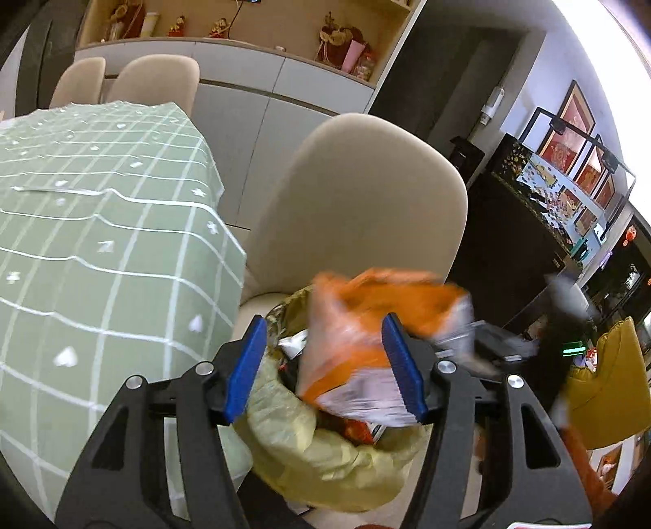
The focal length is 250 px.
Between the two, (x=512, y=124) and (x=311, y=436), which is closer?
(x=311, y=436)

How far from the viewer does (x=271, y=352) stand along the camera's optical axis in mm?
213

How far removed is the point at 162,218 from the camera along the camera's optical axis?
0.190 meters

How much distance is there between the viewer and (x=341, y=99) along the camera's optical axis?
0.943 metres

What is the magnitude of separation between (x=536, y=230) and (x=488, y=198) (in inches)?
17.69

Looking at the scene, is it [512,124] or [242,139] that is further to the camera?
[512,124]

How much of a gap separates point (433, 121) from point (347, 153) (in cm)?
259.1

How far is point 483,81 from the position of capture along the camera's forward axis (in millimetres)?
1717

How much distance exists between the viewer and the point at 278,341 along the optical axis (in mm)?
228

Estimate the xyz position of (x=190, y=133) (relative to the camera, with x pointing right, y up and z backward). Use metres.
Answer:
(-0.222, 0.212, -0.337)

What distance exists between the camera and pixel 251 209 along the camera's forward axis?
129.2 centimetres

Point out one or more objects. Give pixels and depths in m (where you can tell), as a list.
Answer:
- green checked cloth (102,244)
- yellow chair (610,383)
- yellow-lined bin (317,452): 0.152 m
- beige chair (358,195): 0.462 m

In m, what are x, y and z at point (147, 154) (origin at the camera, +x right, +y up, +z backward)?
(-0.234, 0.140, -0.251)

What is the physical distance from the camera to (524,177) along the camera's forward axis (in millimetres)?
1200

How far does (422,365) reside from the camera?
7.7 centimetres

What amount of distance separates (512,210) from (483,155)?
0.486 metres

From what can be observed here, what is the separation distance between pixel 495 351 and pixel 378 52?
1344 mm

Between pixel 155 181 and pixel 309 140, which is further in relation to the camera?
pixel 309 140
